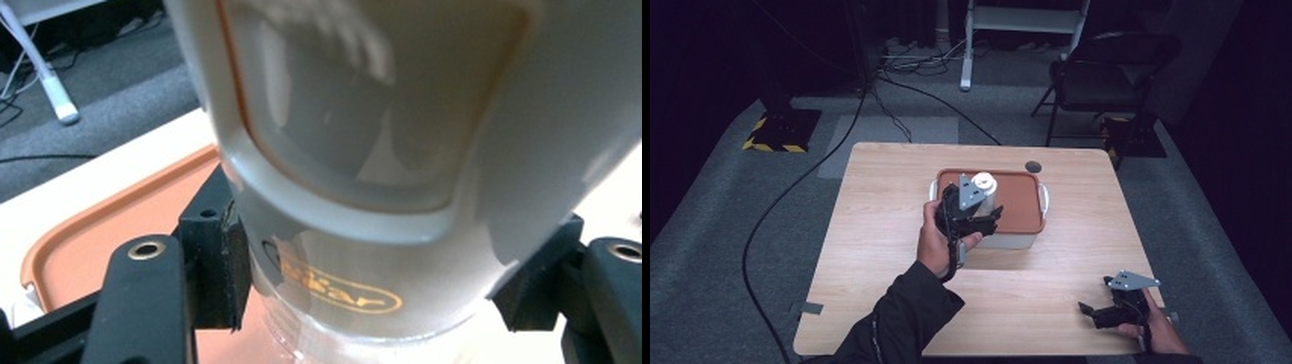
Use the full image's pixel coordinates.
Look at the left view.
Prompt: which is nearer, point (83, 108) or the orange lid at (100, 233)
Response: the orange lid at (100, 233)

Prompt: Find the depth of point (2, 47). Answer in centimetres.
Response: 180.8 centimetres

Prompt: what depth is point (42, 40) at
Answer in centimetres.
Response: 186.6 centimetres

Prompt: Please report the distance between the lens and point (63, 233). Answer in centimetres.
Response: 25.3 centimetres

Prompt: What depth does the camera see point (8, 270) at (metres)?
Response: 0.349 metres

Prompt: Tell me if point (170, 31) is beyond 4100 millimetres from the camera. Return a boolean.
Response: false

